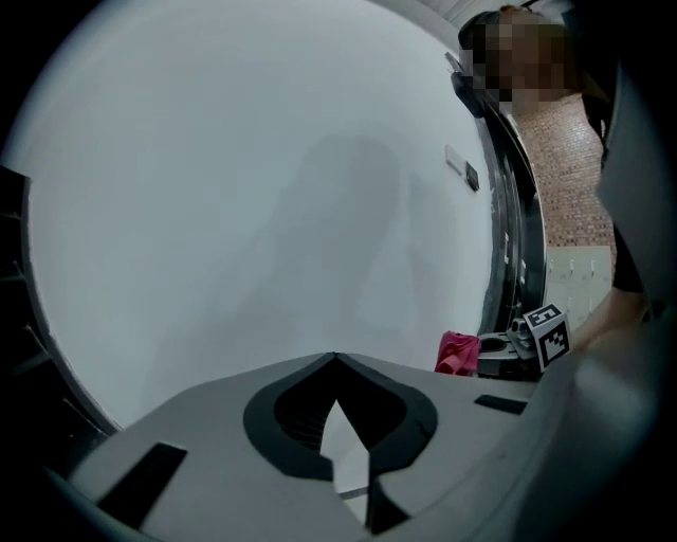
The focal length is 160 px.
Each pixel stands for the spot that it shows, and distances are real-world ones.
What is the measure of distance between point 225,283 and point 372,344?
0.293 metres

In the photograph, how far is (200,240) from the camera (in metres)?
0.202

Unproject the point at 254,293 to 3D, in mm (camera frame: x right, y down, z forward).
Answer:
(-132, 39, 232)

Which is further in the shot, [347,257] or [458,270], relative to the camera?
[458,270]

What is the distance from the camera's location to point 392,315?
32.3 centimetres

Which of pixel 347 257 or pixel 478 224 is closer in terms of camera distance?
pixel 347 257

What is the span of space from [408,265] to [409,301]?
3.21 inches

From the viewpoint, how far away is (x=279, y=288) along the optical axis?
246mm

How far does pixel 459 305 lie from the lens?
419 mm

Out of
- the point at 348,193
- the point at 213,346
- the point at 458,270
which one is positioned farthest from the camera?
the point at 458,270

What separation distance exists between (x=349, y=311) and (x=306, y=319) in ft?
0.263

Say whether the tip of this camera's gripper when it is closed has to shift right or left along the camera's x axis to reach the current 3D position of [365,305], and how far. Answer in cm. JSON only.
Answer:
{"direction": "right", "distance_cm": 4.3}

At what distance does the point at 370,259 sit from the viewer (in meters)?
0.304

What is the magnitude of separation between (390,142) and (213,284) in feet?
1.582

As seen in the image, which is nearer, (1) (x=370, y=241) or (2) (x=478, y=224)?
(1) (x=370, y=241)

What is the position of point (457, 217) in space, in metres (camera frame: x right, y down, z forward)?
(0.367, -0.159, 0.417)

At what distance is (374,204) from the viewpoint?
1.014 feet

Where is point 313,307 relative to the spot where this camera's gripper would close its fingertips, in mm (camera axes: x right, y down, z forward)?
(-51, 13, 155)

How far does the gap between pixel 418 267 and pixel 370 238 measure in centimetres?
14.3

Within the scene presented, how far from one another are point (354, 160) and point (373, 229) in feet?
0.494

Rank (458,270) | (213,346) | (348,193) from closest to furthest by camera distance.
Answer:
(213,346) < (348,193) < (458,270)

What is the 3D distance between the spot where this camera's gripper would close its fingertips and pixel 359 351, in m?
0.222

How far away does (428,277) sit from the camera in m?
0.364

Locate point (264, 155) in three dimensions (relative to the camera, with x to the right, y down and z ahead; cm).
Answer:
(-13.1, -20.2, 23.4)

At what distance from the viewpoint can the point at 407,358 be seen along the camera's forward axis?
343 millimetres

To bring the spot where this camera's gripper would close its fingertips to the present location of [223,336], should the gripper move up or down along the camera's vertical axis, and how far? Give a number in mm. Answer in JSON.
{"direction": "down", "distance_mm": 55}

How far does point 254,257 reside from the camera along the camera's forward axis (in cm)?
23.2
